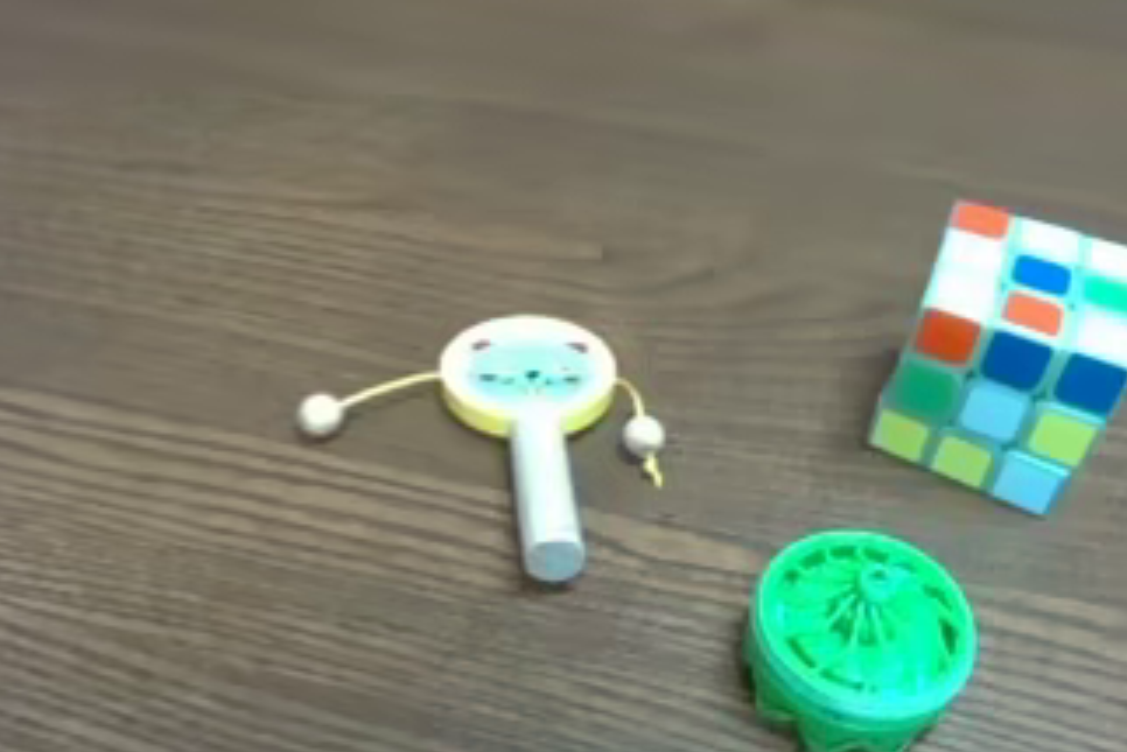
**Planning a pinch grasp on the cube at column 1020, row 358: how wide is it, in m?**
0.055

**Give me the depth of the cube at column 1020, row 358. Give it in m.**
0.292

